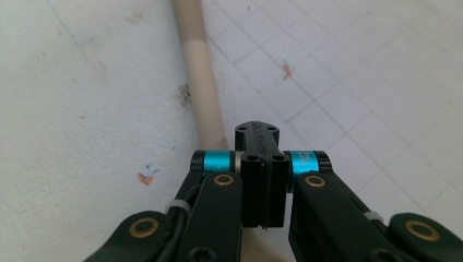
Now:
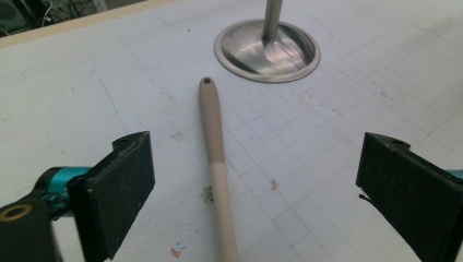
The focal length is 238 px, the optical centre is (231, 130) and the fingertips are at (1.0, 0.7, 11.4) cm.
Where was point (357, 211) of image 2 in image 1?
[420, 96]
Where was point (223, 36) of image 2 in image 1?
out of view
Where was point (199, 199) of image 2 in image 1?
[174, 102]
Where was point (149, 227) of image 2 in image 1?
[104, 148]
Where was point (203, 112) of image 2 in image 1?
out of view
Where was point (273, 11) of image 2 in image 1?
out of view
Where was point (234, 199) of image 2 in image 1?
[226, 97]
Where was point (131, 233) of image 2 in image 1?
[81, 157]
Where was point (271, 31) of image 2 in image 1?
out of view
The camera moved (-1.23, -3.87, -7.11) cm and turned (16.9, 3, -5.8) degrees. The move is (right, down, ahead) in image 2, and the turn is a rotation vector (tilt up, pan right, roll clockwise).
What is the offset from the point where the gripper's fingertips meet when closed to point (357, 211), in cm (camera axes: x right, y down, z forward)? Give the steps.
In image 1: (420, 96)
Lens distortion: small
Corrected for the turn = (420, 96) rotated by (-16.9, -3, 5.8) degrees = (402, 185)
Parallax in x = 402 - 357 = 45 px
Pixels from centre = 402 - 231 = 171 px
Depth = (focal length * move right - pixels from centre * move ahead) / parallax = (238 * (-1.23) - 171 * (-7.11)) / 45 = (-292.74 - (-1215.81)) / 45 = 923.07 / 45 = 20.5 cm
Right of the camera = (x - centre x) * depth / focal length = (357 - 231) * 20.5 / 238 = 10.9 cm
Down from the camera = (y - centre y) * depth / focal length = (211 - 130) * 20.5 / 238 = 7.0 cm
From the fingertips = (right, down, depth) - fingertips = (10.9, 7.0, 20.5) - (1.0, 0.7, 11.4) = (9.9, 6.3, 9.1) cm
Between the fingers? no
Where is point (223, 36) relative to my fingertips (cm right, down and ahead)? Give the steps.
In image 1: out of view, so can't triangulate
Depth ≈ 34.0 cm
Right of the camera ≈ -1.2 cm
Down from the camera ≈ -13.6 cm
From the fingertips = (right, down, depth) - fingertips = (-1.2, -13.6, 34.0) - (1.0, 0.7, 11.4) = (-2.2, -14.3, 22.6) cm
Between the fingers? no
